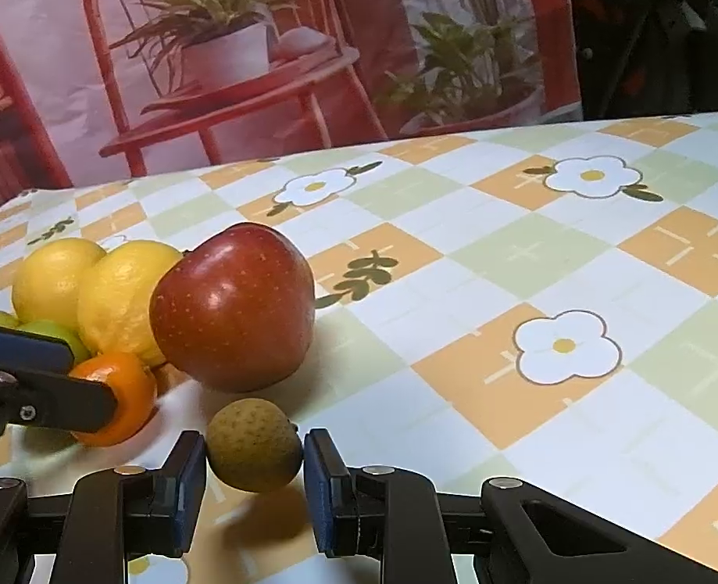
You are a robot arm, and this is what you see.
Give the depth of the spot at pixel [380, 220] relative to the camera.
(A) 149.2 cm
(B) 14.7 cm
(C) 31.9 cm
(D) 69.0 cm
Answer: (C) 31.9 cm
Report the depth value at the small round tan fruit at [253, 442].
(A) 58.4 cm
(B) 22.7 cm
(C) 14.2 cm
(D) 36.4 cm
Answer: (C) 14.2 cm
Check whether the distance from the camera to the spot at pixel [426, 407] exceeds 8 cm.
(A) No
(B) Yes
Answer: (B) Yes
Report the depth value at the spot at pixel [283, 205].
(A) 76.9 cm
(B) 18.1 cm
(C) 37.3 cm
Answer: (C) 37.3 cm
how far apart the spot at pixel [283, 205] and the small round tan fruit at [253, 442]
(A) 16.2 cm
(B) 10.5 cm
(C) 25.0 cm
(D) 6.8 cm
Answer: (C) 25.0 cm
